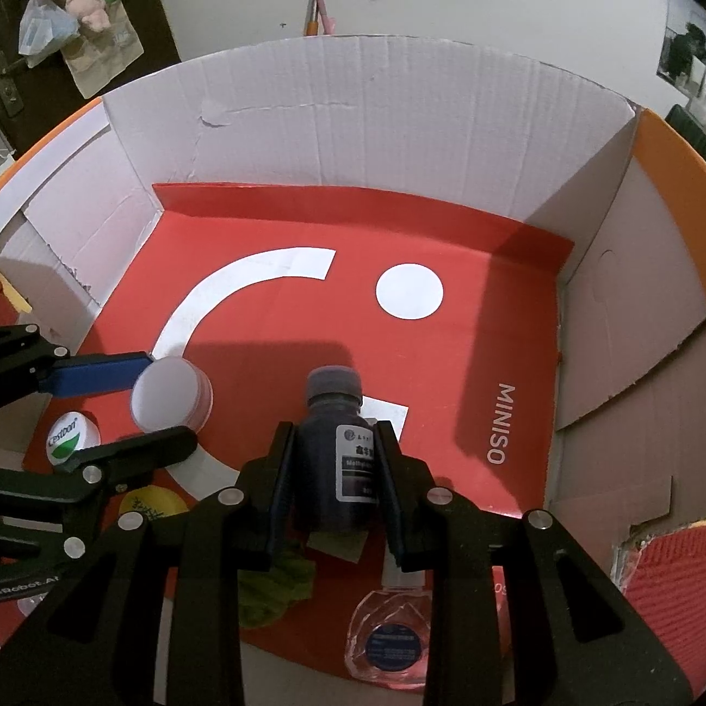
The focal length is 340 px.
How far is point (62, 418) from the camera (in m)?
0.128
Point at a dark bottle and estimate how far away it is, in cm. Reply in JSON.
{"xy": [333, 475], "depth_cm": 9.5}
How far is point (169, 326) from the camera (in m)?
0.166
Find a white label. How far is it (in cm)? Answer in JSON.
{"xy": [354, 447], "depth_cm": 10.1}
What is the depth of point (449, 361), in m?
0.138
